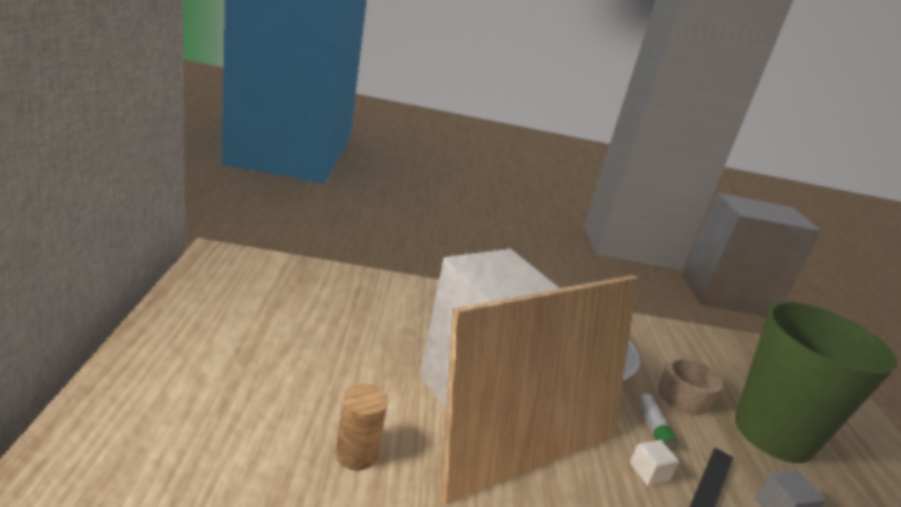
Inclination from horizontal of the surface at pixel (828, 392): 82°
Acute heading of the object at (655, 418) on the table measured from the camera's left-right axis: 84°
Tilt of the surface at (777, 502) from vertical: 0°
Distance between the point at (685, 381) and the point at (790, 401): 3 inches
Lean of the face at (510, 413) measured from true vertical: 14°
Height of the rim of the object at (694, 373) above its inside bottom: 1 inch
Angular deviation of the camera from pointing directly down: 63°
